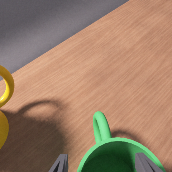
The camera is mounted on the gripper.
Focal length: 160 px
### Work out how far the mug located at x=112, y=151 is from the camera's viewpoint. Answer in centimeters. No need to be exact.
It's roughly 17 cm from the lens.

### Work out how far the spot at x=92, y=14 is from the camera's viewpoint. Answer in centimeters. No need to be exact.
It's roughly 84 cm from the lens.

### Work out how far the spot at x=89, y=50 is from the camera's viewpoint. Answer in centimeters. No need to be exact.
It's roughly 29 cm from the lens.

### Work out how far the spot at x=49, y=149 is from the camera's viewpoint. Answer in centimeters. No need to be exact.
It's roughly 20 cm from the lens.

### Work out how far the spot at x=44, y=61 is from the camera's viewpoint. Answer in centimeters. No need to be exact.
It's roughly 27 cm from the lens.

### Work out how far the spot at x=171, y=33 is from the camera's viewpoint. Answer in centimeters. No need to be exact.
It's roughly 33 cm from the lens.

